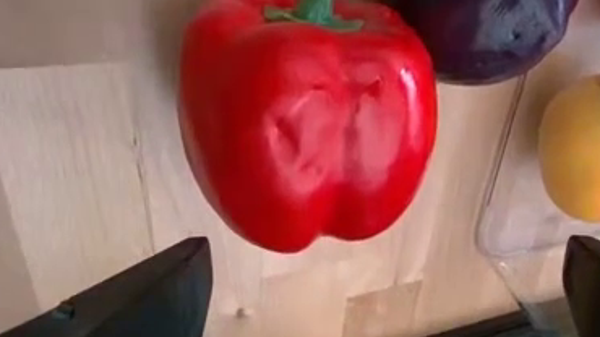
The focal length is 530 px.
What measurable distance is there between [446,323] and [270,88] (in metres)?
0.237

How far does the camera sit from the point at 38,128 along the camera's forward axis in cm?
18.3

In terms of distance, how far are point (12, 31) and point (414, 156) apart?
127 millimetres

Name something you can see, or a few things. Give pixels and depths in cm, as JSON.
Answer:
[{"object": "red pepper", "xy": [305, 106], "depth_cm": 13.3}]

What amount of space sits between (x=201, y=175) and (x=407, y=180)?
6.0cm

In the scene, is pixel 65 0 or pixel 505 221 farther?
pixel 505 221

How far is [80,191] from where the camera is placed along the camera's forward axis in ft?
0.649

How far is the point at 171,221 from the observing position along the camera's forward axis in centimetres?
21.6

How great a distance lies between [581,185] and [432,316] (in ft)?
0.397

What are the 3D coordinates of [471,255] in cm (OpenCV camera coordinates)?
(9.7, 4.9, 29.1)

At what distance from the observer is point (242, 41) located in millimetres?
135

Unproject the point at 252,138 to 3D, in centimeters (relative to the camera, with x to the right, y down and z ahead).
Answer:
(-1.2, -0.7, 13.5)

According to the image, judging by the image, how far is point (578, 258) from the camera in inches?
3.89

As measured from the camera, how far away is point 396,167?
0.150 m

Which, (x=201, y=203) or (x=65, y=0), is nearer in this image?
(x=65, y=0)

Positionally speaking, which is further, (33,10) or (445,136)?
(445,136)

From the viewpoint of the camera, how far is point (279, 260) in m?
0.246

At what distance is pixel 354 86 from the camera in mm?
137
